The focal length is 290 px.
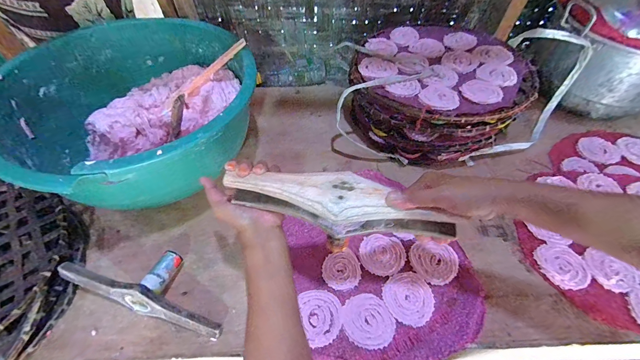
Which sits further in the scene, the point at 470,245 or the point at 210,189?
the point at 470,245

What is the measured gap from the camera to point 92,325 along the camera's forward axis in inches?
17.96

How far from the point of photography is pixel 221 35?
2.087 ft

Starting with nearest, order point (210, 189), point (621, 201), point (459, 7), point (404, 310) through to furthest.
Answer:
point (621, 201) → point (210, 189) → point (404, 310) → point (459, 7)

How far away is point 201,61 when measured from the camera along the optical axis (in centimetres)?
70.8

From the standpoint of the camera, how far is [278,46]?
0.905m

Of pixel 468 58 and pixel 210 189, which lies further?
pixel 468 58

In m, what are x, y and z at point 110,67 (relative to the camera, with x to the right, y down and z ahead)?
(-0.477, -0.256, 0.669)

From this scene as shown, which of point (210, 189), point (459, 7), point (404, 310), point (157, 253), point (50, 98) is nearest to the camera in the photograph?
point (210, 189)

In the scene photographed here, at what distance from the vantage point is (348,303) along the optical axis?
0.473 metres

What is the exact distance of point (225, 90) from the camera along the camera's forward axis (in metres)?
0.612

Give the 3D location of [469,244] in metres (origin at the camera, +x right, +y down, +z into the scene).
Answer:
(0.273, 0.119, 0.539)

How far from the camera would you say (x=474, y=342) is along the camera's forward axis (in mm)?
441

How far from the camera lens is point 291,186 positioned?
1.164 ft

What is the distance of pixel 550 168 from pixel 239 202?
0.657 m

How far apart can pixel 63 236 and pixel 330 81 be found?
2.575 ft

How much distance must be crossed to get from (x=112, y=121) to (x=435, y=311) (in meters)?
0.691

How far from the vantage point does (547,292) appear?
1.597 feet

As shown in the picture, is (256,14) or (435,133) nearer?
(435,133)

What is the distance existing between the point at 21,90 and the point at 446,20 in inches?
39.61

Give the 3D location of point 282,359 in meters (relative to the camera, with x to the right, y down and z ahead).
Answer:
(-0.043, 0.205, 0.337)

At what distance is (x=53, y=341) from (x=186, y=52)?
0.608 metres

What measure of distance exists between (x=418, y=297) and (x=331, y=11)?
0.764 meters
